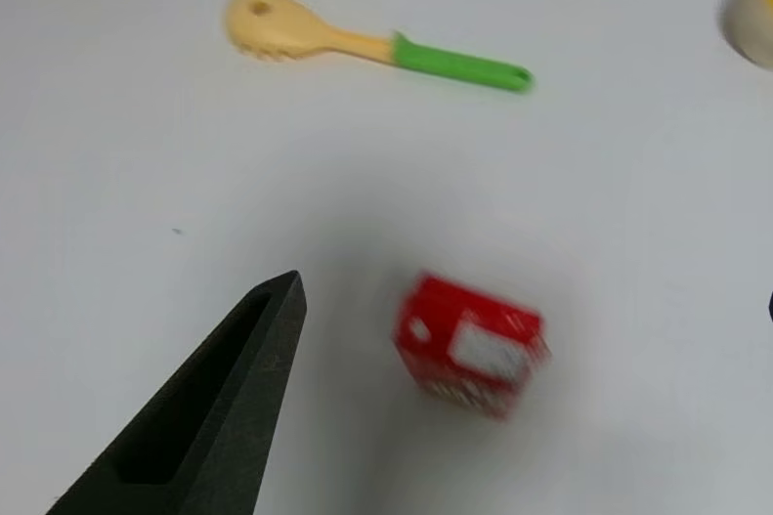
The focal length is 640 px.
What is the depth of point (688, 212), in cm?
34.4
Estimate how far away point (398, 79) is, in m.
0.365
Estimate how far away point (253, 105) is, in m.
0.358
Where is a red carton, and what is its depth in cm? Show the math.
Pixel: (469, 340)
Edge pixels: (398, 319), (532, 371)
Apparent size = sqrt((532 - 398)**2 + (371 - 319)**2) = 144 px
Actual size ~ 5.2 cm
Distance from the camera = focal length * actual size / apparent size = 640 * 5.2 / 144 = 23.1 cm
